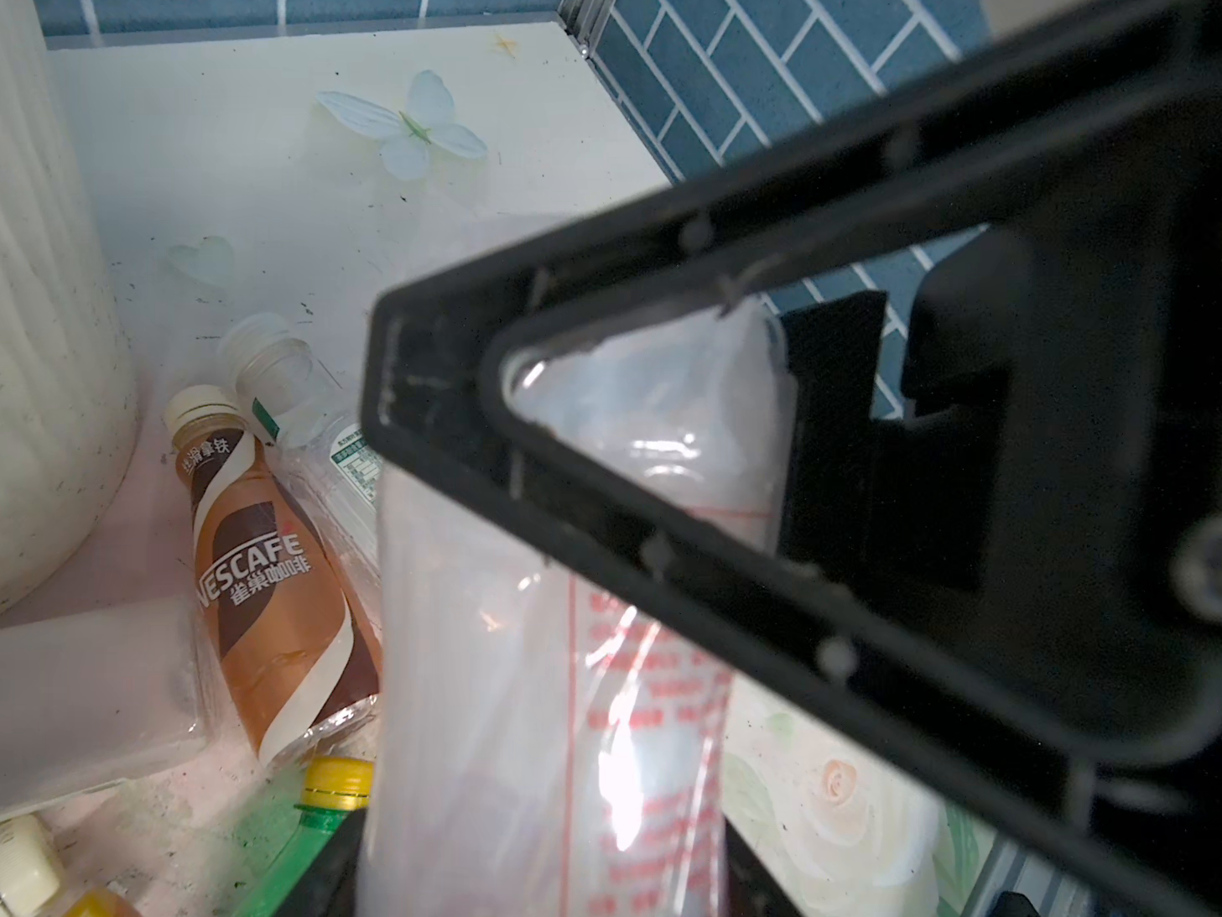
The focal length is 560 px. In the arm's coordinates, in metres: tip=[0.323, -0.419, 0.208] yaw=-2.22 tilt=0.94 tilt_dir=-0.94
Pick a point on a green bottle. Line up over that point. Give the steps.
Green bottle: pixel (335, 794)
Going straight down, the gripper lands at: (363, 796)
Offset right in the image ≈ -0.018 m
Offset up in the image ≈ 0.002 m
Image right, in the arm's axes = (cos(yaw), sin(yaw)) = (cos(-2.22), sin(-2.22)) = (-0.605, -0.797)
Image up, in the arm's axes = (-sin(yaw), cos(yaw)) = (0.797, -0.605)
Move = offset right × image right + offset up × image up = -0.018 × (-0.605, -0.797) + 0.002 × (0.797, -0.605) = (0.012, 0.013) m
New position = tip + move = (0.323, -0.419) + (0.012, 0.013) = (0.335, -0.406) m
Length of the move = √(0.012² + 0.013²) = 0.018 m
Lined up to begin with (within 0.02 m)? 0.018 < 0.02, so yes
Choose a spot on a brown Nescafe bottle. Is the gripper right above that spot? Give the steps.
Brown Nescafe bottle: pixel (301, 654)
Going straight down, the gripper lands at: (363, 796)
Offset right in the image ≈ -0.037 m
Offset up in the image ≈ 0.047 m
Image right, in the arm's axes = (cos(yaw), sin(yaw)) = (cos(-2.22), sin(-2.22)) = (-0.605, -0.797)
Image up, in the arm's axes = (-sin(yaw), cos(yaw)) = (0.797, -0.605)
Move = offset right × image right + offset up × image up = -0.037 × (-0.605, -0.797) + 0.047 × (0.797, -0.605) = (0.060, 0.001) m
New position = tip + move = (0.323, -0.419) + (0.060, 0.001) = (0.383, -0.418) m
Length of the move = √(0.060² + 0.001²) = 0.060 m
Lined up (within 0.02 m)? 0.060 ≥ 0.02, so no
